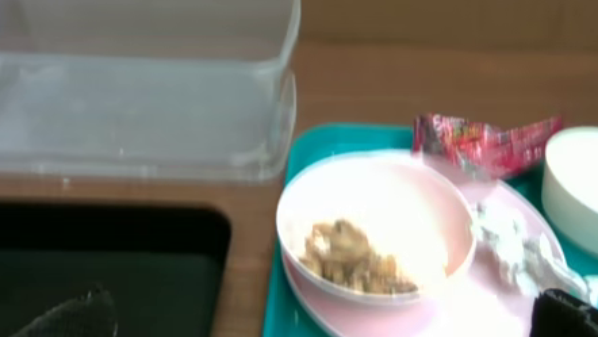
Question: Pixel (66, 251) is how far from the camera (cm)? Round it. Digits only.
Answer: 31

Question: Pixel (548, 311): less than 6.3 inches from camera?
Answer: yes

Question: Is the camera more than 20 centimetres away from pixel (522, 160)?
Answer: yes

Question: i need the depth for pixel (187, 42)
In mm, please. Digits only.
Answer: 488

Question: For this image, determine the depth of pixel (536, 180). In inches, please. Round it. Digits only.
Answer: 14

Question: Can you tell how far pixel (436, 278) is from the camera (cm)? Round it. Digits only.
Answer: 26

